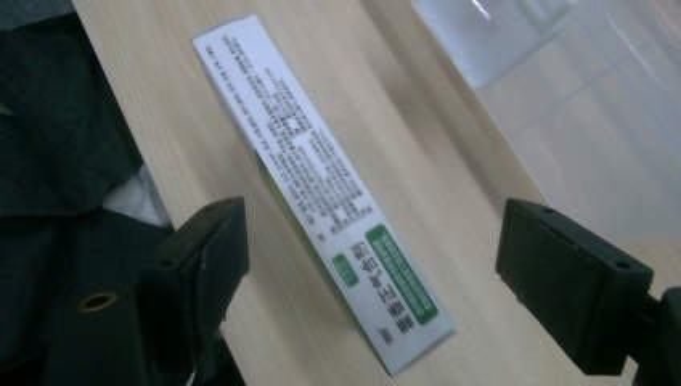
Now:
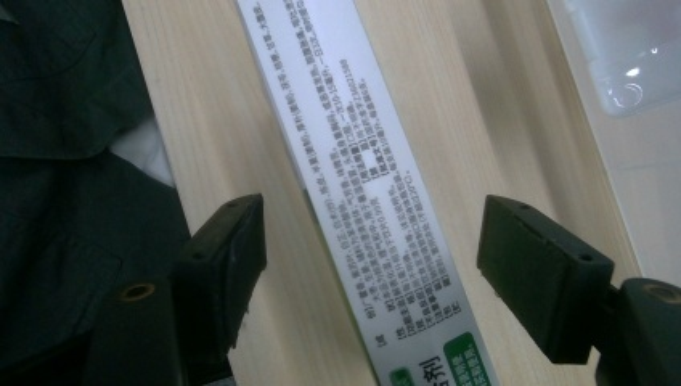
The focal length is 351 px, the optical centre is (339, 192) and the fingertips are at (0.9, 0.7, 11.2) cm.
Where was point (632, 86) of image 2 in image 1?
[486, 69]
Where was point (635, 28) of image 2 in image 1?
[475, 32]
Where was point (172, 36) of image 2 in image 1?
[150, 97]
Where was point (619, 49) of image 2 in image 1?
[470, 47]
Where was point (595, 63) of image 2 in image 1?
[456, 56]
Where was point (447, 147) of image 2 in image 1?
[378, 143]
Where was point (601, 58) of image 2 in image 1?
[459, 52]
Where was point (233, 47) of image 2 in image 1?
[198, 97]
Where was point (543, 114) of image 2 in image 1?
[448, 108]
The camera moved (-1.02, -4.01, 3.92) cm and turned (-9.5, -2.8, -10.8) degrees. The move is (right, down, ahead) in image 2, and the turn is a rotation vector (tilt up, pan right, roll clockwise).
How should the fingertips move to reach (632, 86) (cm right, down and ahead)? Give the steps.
Match in image 1: (486, 69)
Lens distortion: small
Without the rotation = (486, 69) rotated by (9.5, 2.8, 10.8) degrees = (546, 31)
Parallax in x = 546 - 632 = -86 px
Pixels from centre = 546 - 339 = 207 px
Depth = (focal length * move right - pixels from centre * move ahead) / parallax = (351 * (-1.02) - 207 * 3.92) / (-86) = (-358.02 - 811.44) / (-86) = -1169.46 / (-86) = 13.6 cm
Right of the camera: about 11.5 cm
Down from the camera: about -4.2 cm
Offset = (right, down, depth) - fingertips = (11.5, -4.2, 13.6) - (0.9, 0.7, 11.2) = (10.6, -4.9, 2.4) cm
Would closing now pinch that exact spot? no
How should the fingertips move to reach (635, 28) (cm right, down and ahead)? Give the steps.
Match in image 1: (475, 32)
Lens distortion: small
Without the rotation = (475, 32) rotated by (9.5, 2.8, 10.8) degrees = (546, -15)
Parallax in x = 546 - 635 = -89 px
Pixels from centre = 546 - 339 = 207 px
Depth = (focal length * move right - pixels from centre * move ahead) / parallax = (351 * (-1.02) - 207 * 3.92) / (-89) = (-358.02 - 811.44) / (-89) = -1169.46 / (-89) = 13.1 cm
Right of the camera = (x - centre x) * depth / focal length = (635 - 339) * 13.1 / 351 = 11.0 cm
Down from the camera = (y - centre y) * depth / focal length = (28 - 192) * 13.1 / 351 = -6.1 cm
Offset = (right, down, depth) - fingertips = (11.0, -6.1, 13.1) - (0.9, 0.7, 11.2) = (10.1, -6.8, 1.9) cm
Would closing now pinch that exact spot? no
